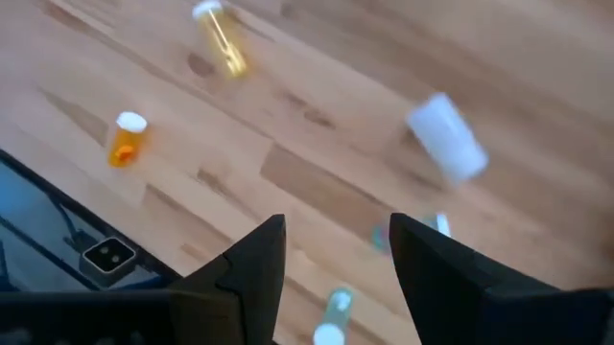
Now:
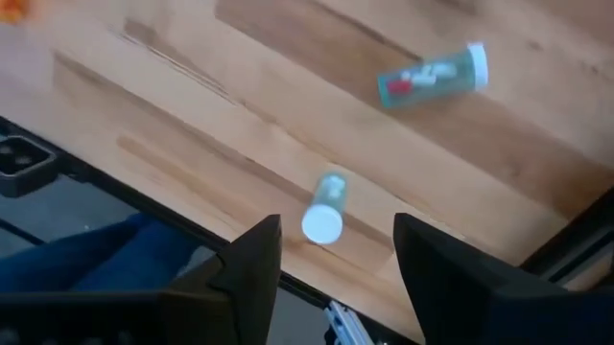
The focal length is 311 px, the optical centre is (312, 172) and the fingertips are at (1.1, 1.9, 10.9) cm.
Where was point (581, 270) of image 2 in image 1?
out of view
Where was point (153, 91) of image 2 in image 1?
[212, 216]
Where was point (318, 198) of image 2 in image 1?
[330, 309]
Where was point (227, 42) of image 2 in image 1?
[267, 191]
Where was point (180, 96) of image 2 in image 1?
[230, 221]
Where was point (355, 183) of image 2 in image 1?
[358, 298]
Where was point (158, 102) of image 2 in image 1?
[214, 223]
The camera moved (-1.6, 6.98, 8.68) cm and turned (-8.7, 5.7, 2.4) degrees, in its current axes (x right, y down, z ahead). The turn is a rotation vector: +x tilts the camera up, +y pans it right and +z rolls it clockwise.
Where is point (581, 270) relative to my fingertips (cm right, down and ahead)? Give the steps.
In image 1: out of view, so can't triangulate
Depth by eye ≈ 22.1 cm
Right of the camera ≈ 19.4 cm
Down from the camera ≈ 7.1 cm
Offset = (right, down, depth) - fingertips = (19.4, 7.1, 22.1) - (1.1, 1.9, 10.9) = (18.3, 5.2, 11.2) cm
Between the fingers? no
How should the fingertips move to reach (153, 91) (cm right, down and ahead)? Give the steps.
In image 1: (212, 216)
Lens distortion: small
With the camera's turn undone = (212, 216) rotated by (8.7, -5.7, -2.4) degrees = (179, 174)
Parallax in y = 174 - 91 = 83 px
Pixels from centre = 174 - 172 = 2 px
Depth = (focal length · move down - pixels from centre · move ahead) / parallax = (311 · 6.98 - 2 · 8.68) / 83 = (2170.78 - 17.36) / 83 = 2153.42 / 83 = 25.9 cm
Right of the camera ≈ -13.4 cm
Down from the camera ≈ -6.8 cm
Offset = (right, down, depth) - fingertips = (-13.4, -6.8, 25.9) - (1.1, 1.9, 10.9) = (-14.5, -8.7, 15.0) cm
Between the fingers? no
